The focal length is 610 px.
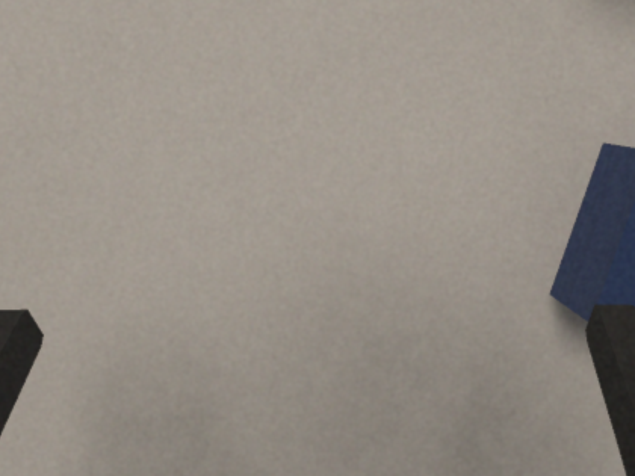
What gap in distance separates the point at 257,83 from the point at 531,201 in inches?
2.89

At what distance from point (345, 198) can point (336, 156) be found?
0.010 metres

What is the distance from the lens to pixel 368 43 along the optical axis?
13.9 cm

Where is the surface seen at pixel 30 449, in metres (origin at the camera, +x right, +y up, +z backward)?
(-0.067, -0.050, -0.154)

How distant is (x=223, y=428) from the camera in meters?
0.157

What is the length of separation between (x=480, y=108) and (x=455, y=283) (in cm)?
4.4

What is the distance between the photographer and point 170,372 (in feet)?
0.501

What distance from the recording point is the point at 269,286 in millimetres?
150

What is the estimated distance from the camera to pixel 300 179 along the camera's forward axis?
145 mm

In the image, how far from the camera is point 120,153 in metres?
0.140

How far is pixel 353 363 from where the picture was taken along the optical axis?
15.7 centimetres

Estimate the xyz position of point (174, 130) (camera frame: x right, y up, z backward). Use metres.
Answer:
(-0.032, 0.024, -0.139)

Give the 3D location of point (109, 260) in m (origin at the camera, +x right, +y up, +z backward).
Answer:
(-0.047, -0.005, -0.145)

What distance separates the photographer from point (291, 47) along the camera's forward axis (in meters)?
0.137

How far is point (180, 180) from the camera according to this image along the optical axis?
14.2cm
